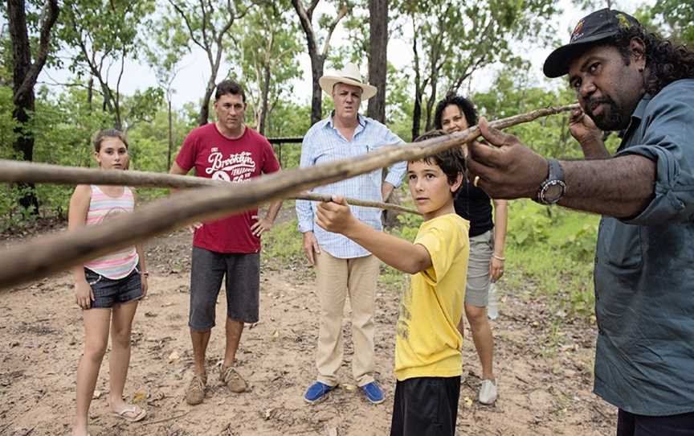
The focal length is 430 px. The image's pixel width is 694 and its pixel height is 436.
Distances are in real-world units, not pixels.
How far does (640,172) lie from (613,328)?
2.57ft

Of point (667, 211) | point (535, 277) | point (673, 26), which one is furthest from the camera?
point (673, 26)

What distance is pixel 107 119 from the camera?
10641mm

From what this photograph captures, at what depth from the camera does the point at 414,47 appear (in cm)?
1800

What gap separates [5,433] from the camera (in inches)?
110

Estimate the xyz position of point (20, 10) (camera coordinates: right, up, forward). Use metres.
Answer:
(-6.74, 4.27, 8.84)

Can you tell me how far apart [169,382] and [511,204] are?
8148mm

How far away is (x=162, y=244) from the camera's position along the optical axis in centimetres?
798

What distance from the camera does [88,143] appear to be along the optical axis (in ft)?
33.0

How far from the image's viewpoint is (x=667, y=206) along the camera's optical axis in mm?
1045

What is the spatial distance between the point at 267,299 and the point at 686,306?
4.49 m

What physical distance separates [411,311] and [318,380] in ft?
4.96

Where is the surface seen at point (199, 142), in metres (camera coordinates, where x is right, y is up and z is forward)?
(-1.08, 0.55, 3.13)

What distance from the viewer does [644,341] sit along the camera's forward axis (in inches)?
56.2

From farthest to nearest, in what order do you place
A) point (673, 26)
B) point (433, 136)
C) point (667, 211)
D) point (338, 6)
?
point (338, 6) → point (673, 26) → point (433, 136) → point (667, 211)

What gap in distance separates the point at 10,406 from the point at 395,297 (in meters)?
3.81

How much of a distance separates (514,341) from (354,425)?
2.13 metres

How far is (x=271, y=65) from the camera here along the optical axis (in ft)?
78.1

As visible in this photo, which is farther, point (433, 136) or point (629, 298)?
point (433, 136)

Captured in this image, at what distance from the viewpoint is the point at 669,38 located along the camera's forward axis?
5.16 ft

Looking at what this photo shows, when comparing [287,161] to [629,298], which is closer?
[629,298]

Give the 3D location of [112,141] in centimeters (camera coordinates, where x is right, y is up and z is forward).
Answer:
(-147, 48, 270)

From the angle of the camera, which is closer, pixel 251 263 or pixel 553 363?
pixel 251 263
